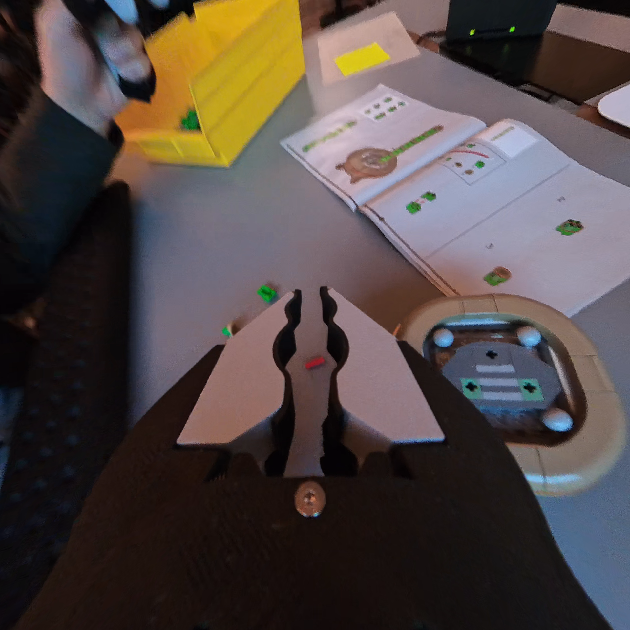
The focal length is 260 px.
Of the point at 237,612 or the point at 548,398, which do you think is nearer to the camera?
the point at 237,612

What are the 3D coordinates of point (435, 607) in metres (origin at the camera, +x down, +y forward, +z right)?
(0.043, 0.038, 0.017)

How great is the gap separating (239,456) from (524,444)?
0.421ft

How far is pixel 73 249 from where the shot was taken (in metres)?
0.33

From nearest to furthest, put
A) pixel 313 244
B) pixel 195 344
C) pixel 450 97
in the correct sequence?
pixel 195 344 < pixel 313 244 < pixel 450 97

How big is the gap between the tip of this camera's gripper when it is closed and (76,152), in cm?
33.0

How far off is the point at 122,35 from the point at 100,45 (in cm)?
2.2

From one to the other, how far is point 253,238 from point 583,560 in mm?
330

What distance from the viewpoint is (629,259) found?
0.624 feet

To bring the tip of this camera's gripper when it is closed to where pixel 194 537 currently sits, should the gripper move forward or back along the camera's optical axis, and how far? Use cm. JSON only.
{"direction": "back", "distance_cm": 10.8}

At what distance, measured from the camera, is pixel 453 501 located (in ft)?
0.16

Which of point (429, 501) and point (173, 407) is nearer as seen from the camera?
point (429, 501)

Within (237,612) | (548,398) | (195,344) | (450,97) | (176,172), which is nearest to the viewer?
(237,612)

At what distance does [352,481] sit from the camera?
5.4cm

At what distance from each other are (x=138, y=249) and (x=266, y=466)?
0.31m

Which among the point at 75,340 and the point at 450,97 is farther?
the point at 450,97

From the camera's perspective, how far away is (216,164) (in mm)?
383

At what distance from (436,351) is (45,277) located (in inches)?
18.14

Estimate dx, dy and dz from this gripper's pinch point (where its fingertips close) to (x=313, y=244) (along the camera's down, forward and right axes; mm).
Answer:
(-59, 115, 0)

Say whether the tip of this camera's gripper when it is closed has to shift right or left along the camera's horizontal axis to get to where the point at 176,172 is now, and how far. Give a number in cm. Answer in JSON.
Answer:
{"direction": "left", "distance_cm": 21.2}

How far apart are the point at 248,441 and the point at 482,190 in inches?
11.21

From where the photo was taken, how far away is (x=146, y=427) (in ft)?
0.22

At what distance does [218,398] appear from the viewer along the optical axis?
7.5 centimetres

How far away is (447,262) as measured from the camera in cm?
22.2

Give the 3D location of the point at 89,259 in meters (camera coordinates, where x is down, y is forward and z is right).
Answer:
(-0.065, 0.309, -0.264)

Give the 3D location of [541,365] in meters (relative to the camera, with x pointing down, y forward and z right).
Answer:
(0.024, 0.124, 0.106)

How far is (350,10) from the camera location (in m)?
2.40
